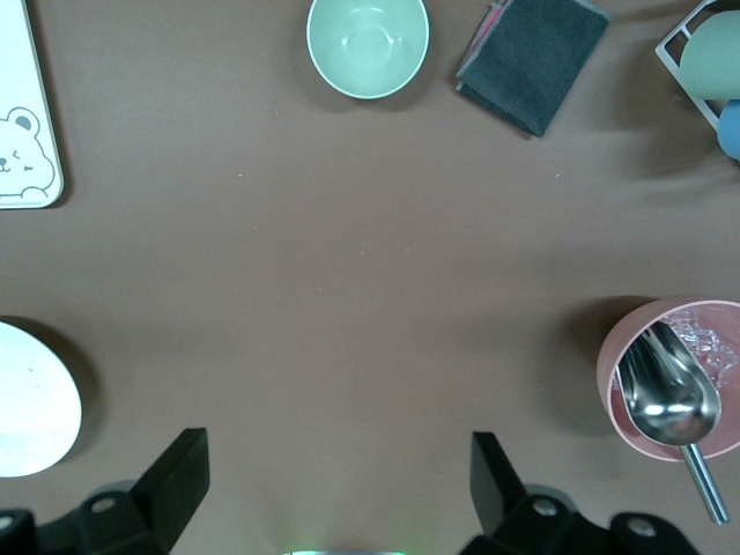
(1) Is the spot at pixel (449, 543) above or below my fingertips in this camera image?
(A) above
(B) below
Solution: (B) below
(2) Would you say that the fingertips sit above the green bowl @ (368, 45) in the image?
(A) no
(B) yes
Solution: (A) no
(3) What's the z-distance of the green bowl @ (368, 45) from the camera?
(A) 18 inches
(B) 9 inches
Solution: (A) 18 inches
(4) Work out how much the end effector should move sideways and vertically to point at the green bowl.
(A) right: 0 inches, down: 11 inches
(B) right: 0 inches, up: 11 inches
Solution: (B) right: 0 inches, up: 11 inches
